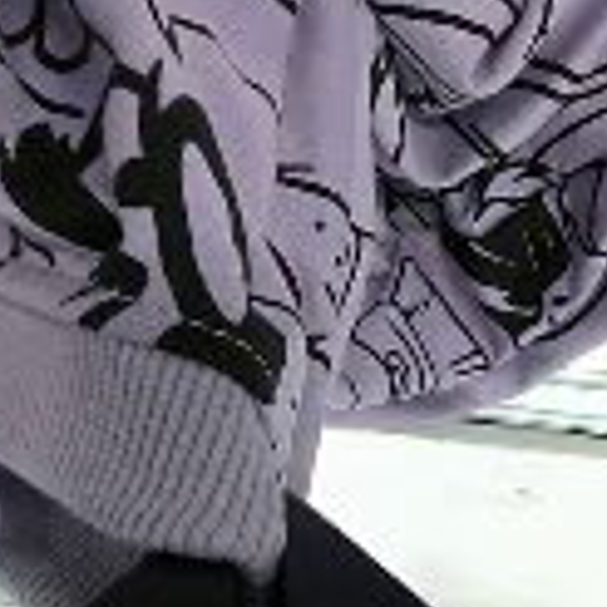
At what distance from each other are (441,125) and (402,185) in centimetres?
2.5

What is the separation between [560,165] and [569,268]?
0.032m

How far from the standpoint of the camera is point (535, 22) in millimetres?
286

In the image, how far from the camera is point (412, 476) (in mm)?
472

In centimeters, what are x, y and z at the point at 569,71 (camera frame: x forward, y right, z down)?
(31.7, 7.2, -6.3)

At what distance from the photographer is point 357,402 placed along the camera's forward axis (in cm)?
35.8

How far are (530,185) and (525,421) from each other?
12.9cm

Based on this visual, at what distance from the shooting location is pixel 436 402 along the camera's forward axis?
0.371 metres

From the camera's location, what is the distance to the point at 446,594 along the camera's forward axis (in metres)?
0.494

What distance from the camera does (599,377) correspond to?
429mm

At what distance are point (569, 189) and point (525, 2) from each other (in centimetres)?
7.3

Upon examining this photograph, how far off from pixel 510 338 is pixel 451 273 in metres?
0.028

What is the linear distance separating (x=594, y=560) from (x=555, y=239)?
0.197 metres

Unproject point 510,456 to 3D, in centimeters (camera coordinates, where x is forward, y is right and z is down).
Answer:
(46.2, 8.4, 6.3)

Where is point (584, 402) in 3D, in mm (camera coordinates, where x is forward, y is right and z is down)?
(451, 111, 39)

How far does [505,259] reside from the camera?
35.6 centimetres

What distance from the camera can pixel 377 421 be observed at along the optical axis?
379mm

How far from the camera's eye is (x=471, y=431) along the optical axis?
46.2 centimetres
